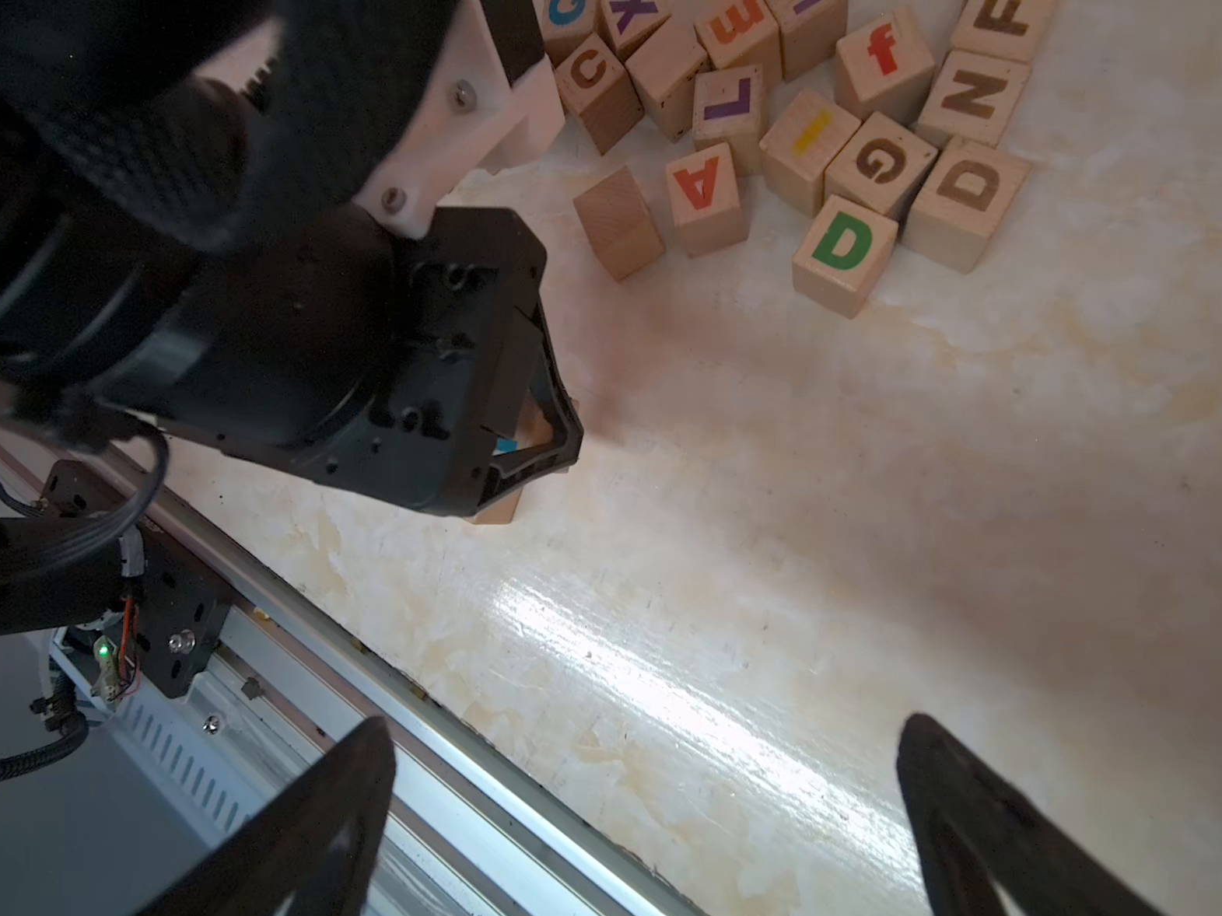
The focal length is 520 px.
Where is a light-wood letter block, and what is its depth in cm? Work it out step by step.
Pixel: (976, 180)
Edges: (926, 182), (1000, 223)
Apparent span = sqrt((1000 - 926)**2 + (223 - 182)**2) = 85 px
Physical span ~ 3.0 cm
Distance = focal length * physical span / apparent span = 520 * 3.0 / 85 = 18.4 cm
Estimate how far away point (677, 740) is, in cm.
22.9
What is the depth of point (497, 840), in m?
0.250
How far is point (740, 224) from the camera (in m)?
0.233
